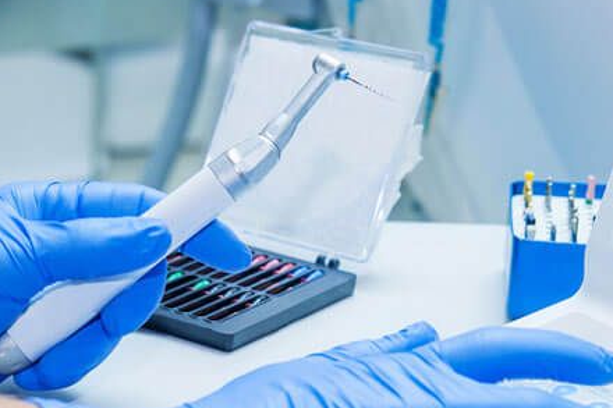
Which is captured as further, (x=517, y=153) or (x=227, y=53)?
(x=227, y=53)

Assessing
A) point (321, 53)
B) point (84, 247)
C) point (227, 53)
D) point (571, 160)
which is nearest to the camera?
point (84, 247)

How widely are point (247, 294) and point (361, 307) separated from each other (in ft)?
0.26

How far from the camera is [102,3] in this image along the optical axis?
2663mm

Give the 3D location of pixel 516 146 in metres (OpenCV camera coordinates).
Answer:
(0.18, -0.05, 1.24)

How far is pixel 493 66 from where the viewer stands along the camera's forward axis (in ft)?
4.10

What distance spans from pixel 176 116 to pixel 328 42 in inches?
41.0

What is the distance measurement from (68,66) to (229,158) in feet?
7.08

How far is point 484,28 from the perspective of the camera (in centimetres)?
125

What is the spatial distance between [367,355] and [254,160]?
14 cm

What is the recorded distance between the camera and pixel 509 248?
37.1 inches

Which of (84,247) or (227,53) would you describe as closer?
(84,247)

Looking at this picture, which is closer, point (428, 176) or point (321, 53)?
point (321, 53)

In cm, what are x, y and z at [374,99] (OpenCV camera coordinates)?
(5, -7, 99)

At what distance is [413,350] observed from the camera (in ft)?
2.44

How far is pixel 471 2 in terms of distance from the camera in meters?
1.26

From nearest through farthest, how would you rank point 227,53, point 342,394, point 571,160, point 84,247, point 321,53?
point 342,394 → point 84,247 → point 321,53 → point 571,160 → point 227,53

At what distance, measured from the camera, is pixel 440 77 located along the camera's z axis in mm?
1307

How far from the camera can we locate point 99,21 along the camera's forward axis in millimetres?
2674

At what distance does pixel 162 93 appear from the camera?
3.00 m

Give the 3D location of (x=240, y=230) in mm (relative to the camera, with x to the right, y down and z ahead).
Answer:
(-48, 19, 1015)

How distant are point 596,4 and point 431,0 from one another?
0.21m

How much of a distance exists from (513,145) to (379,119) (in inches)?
11.5
